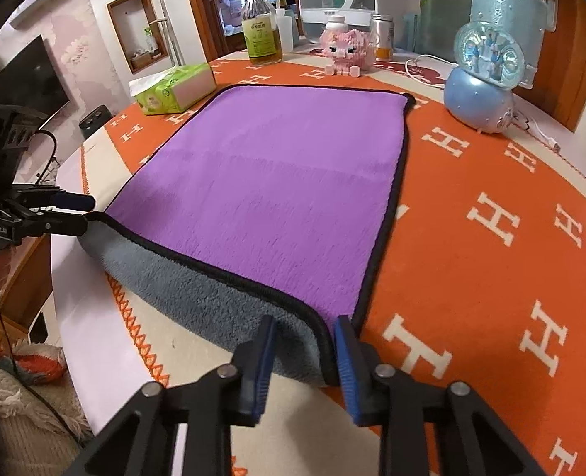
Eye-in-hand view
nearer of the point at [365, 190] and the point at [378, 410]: The point at [378, 410]
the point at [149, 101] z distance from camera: 36.0 cm
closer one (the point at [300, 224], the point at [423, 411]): The point at [423, 411]
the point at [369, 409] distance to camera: 5.9 cm
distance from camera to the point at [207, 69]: 36.3 cm
